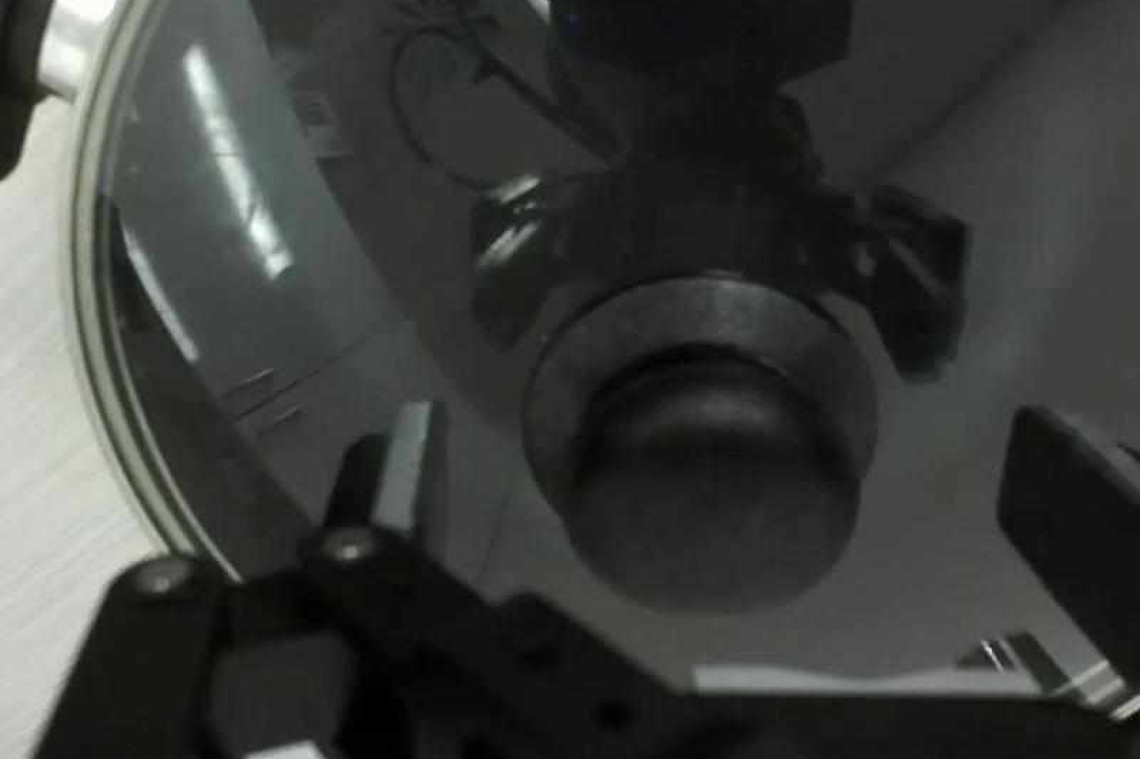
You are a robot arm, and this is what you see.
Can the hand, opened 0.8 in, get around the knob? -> Nope
